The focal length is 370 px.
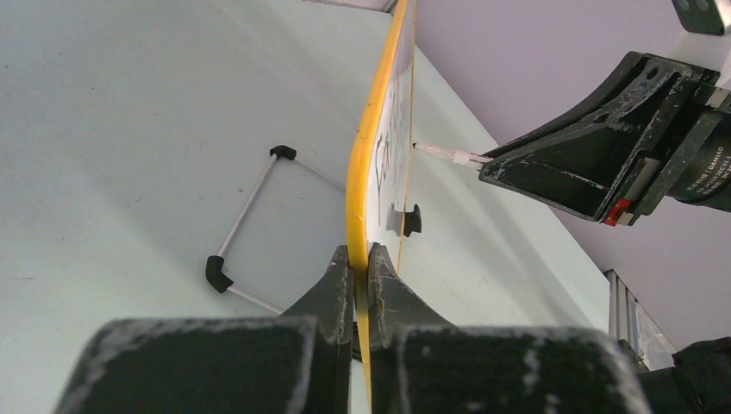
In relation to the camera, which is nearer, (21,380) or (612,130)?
(21,380)

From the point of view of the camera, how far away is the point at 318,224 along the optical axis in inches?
13.32

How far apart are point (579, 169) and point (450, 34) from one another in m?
0.613

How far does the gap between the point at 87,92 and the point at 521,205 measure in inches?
24.77

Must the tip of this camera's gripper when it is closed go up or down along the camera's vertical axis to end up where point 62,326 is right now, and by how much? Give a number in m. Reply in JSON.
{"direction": "down", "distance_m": 0.043}

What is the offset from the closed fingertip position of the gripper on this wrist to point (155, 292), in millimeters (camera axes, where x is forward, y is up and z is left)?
(78, -34, 130)

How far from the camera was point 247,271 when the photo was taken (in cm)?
27.2

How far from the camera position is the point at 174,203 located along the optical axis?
265mm

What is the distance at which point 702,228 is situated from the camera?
0.659 m

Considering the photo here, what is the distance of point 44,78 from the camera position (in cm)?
25.5

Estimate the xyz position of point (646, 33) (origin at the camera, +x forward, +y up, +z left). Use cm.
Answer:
(59.8, 28.4, -45.3)

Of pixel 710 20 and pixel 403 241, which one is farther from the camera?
pixel 403 241

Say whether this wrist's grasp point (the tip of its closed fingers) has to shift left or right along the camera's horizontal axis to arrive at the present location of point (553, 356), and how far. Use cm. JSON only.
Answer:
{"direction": "right", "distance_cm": 1.8}

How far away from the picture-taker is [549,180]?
0.252 m

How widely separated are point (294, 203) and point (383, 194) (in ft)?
0.595

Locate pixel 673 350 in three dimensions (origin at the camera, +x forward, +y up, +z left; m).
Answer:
(0.742, -0.289, -0.617)

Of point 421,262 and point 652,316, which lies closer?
point 421,262

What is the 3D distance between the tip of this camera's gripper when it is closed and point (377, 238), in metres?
0.011

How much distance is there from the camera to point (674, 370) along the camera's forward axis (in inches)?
19.06

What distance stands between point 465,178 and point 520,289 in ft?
0.609

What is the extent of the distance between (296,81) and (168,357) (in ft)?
1.449

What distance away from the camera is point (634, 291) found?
761 mm

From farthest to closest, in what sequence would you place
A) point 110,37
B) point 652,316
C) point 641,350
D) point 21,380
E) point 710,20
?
point 652,316
point 641,350
point 110,37
point 710,20
point 21,380

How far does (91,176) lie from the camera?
240 millimetres

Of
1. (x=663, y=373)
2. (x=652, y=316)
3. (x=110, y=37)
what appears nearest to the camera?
(x=110, y=37)

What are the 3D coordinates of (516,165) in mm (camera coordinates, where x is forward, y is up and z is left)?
(256, 29, -103)

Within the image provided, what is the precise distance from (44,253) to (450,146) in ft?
1.748
